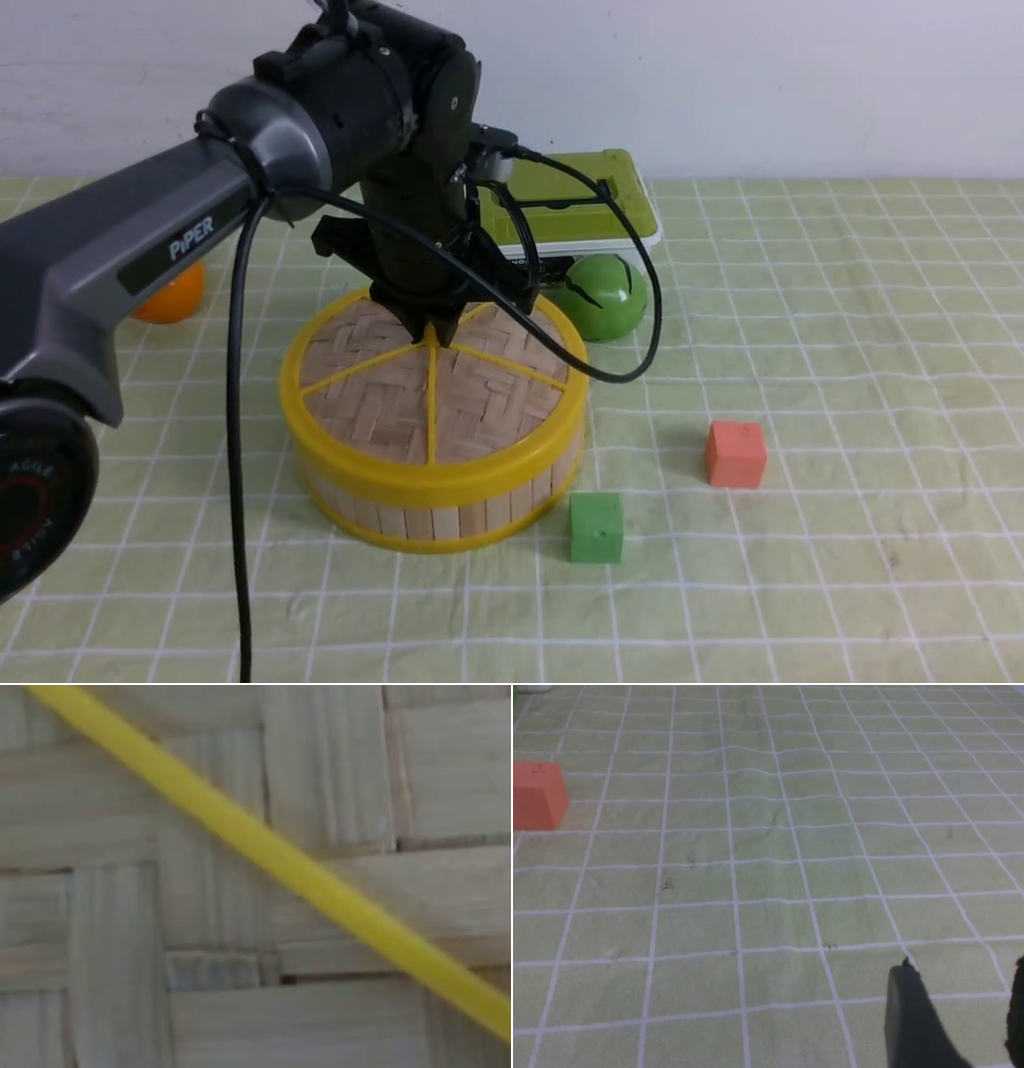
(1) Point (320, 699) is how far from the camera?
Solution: 13.5 cm.
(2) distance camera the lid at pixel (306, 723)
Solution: Estimated at 13.6 cm.
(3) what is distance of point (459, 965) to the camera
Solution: 13.4 cm, roughly.
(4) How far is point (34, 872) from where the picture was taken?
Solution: 14.4 cm from the camera.
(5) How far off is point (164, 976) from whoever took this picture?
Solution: Roughly 13.9 cm from the viewpoint.
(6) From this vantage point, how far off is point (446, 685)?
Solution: 13.3 cm, roughly.
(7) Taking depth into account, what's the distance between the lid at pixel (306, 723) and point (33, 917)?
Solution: ~4.1 cm
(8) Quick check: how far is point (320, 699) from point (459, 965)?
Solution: I get 3.4 cm.
